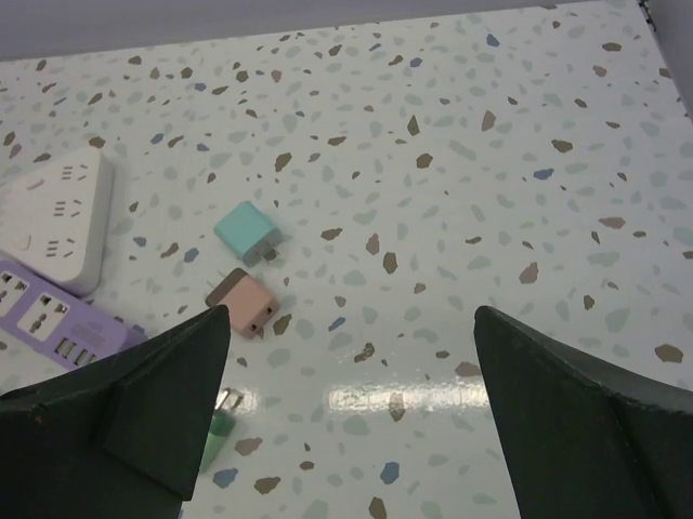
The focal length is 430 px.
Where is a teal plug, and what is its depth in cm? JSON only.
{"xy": [249, 233], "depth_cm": 36.4}
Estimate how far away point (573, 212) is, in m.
0.37
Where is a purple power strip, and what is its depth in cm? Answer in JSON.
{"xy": [88, 335], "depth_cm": 33.5}
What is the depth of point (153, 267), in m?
0.39
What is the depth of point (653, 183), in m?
0.38
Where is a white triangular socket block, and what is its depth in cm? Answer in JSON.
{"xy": [54, 210], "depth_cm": 38.5}
